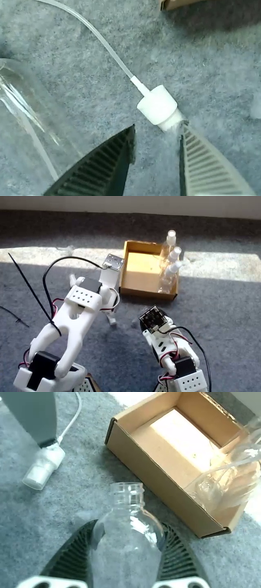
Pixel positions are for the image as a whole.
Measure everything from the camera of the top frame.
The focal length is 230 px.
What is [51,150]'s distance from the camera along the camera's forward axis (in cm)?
18.7

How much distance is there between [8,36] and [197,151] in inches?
5.86

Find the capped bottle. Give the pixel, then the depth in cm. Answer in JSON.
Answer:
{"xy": [17, 105], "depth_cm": 18.0}

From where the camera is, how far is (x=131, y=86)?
0.548ft

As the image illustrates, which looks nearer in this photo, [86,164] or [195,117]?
[86,164]

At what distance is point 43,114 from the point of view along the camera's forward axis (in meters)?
0.18

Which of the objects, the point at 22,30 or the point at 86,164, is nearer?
the point at 86,164

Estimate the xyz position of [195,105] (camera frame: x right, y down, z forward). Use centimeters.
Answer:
(4.7, 0.5, 16.5)

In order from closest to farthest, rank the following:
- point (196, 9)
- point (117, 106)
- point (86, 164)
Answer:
point (86, 164) < point (196, 9) < point (117, 106)

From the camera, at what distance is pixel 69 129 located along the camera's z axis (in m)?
0.18

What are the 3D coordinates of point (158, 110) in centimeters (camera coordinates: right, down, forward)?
(1.9, 0.8, 15.3)

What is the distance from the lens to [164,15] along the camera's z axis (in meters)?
0.15

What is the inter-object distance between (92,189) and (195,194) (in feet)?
0.12

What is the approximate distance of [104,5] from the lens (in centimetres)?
15.6

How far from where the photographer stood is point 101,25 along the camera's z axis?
0.523 ft

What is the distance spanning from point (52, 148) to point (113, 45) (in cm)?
9.4

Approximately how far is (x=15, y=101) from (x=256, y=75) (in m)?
0.17

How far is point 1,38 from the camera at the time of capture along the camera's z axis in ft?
0.56
